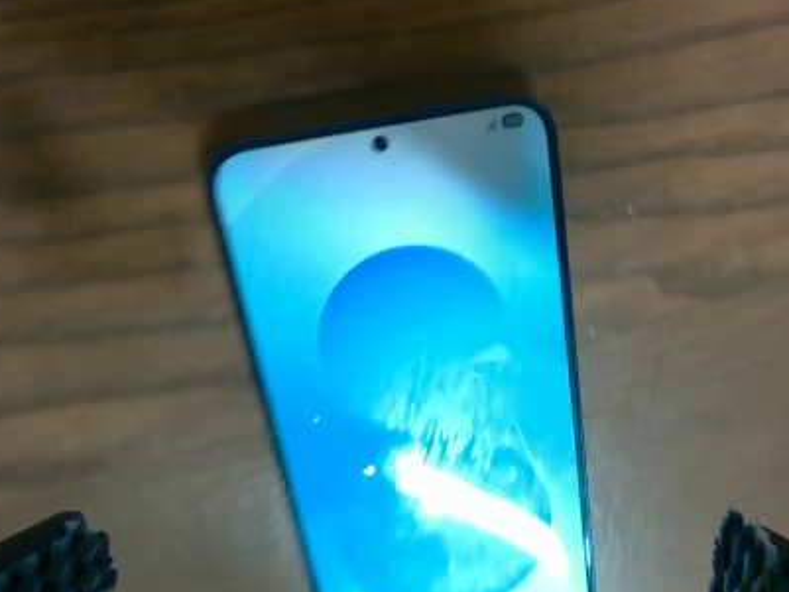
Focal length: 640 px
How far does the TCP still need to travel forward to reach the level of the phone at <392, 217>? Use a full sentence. The forward offset of the phone at <392, 217> from the gripper's fingertips along the approach axis is 6.3 centimeters.
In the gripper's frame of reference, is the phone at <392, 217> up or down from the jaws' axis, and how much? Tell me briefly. The gripper should go 3.4 centimeters up.
